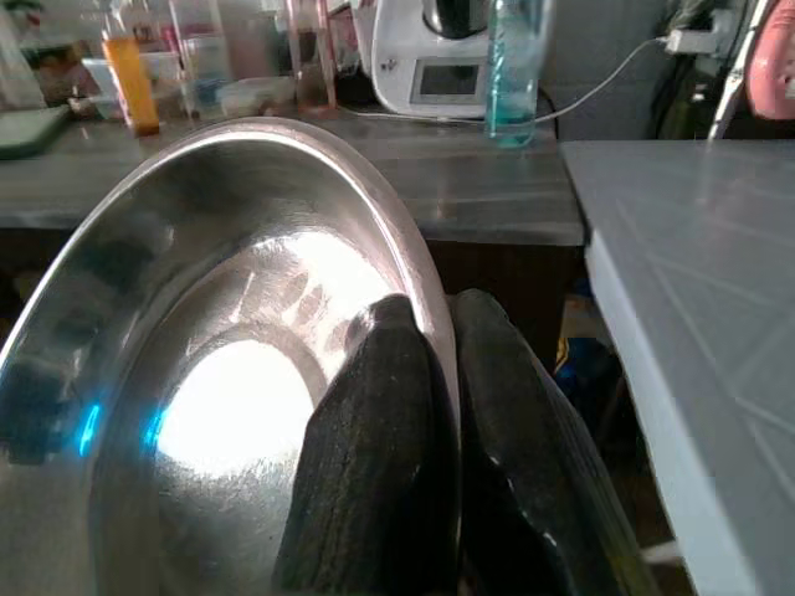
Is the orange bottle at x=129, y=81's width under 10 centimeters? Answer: yes
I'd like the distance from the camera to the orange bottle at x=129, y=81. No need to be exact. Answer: I'd say 0.83 meters.
